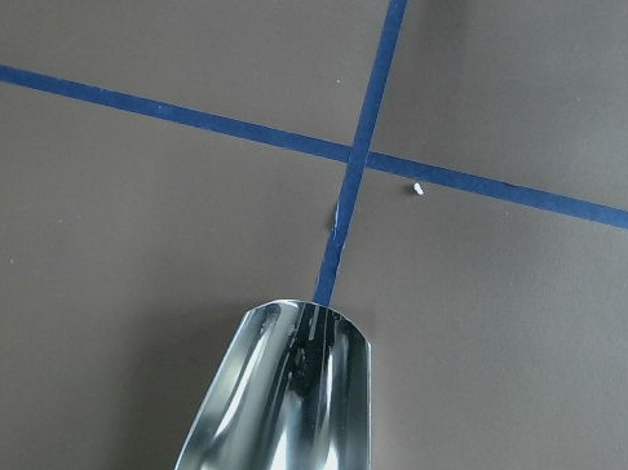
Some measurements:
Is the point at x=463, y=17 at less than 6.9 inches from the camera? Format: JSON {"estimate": false}
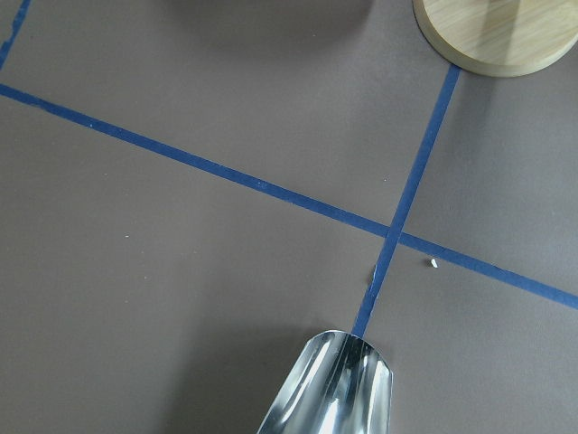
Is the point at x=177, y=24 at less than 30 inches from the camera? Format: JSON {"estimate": true}
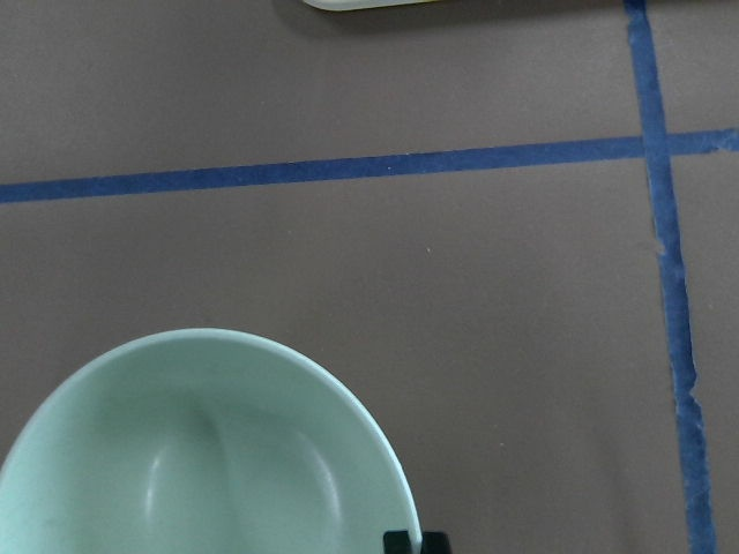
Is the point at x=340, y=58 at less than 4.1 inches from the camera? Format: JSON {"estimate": false}
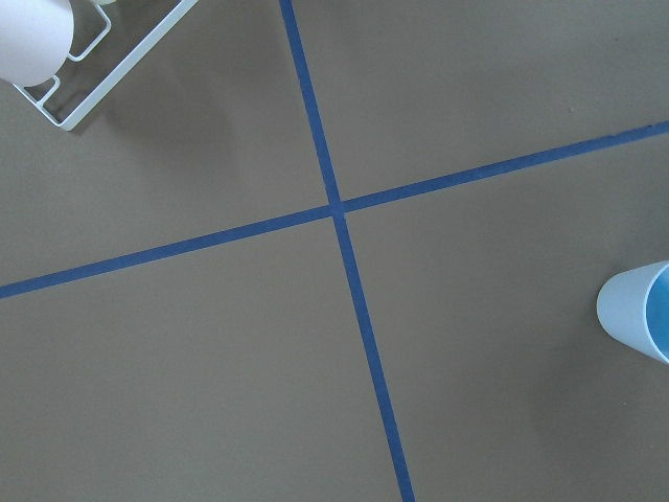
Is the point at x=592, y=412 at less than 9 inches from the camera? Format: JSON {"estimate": false}
